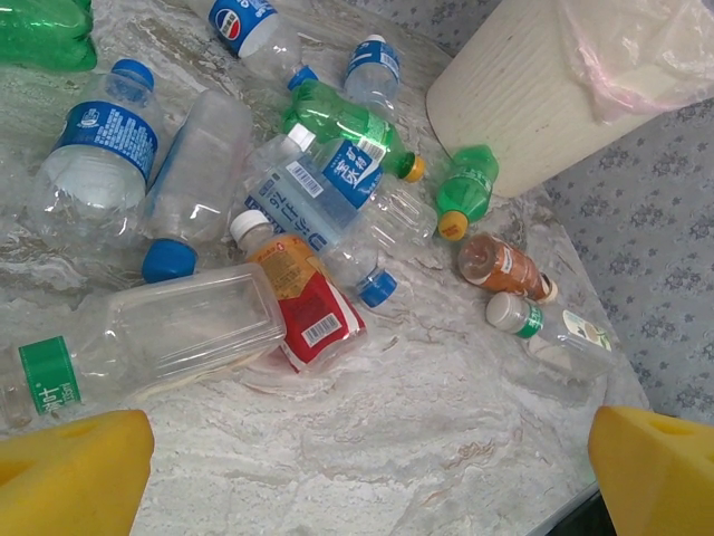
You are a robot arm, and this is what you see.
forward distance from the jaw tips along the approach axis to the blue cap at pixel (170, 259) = 18.0cm.
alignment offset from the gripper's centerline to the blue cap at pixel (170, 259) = 12.4cm to the left, then 4.1cm down.
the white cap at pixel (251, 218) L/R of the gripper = Left.
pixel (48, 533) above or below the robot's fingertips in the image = Below.
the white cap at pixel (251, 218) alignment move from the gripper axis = 8.9cm to the left, then 3.9cm down.
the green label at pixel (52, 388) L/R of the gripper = Left.
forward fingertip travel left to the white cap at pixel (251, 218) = 25.1cm.
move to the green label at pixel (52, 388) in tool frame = 15.4cm to the left, then 7.2cm down, then 9.6cm forward.
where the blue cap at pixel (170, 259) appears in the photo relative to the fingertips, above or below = Above.
